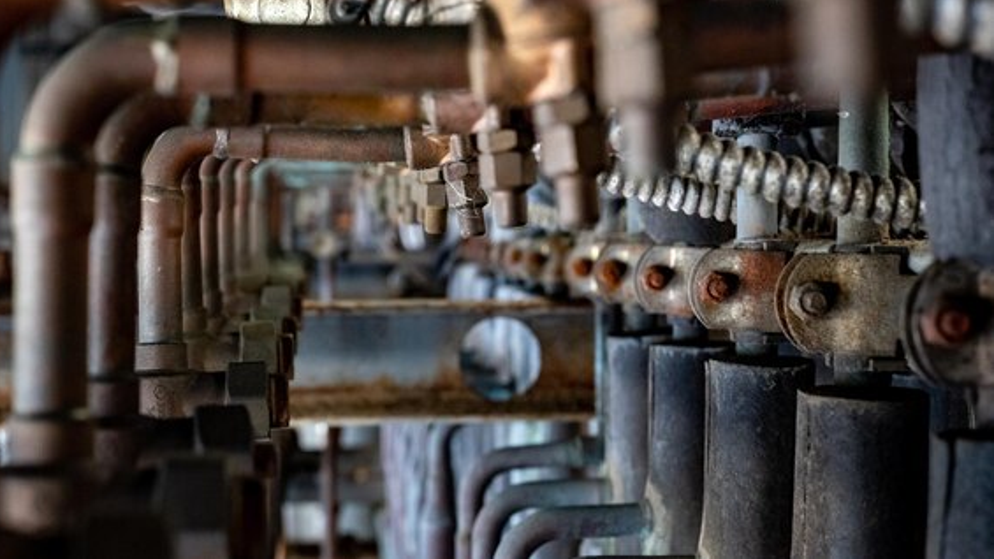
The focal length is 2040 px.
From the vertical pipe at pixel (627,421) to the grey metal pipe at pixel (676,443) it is 0.22 metres.
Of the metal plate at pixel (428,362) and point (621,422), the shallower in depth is point (621,422).
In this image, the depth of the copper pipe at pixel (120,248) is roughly 1.28 metres.
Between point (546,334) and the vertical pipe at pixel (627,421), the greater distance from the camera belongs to point (546,334).
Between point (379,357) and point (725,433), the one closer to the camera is point (725,433).
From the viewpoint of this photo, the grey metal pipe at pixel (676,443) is 1.71 metres away.
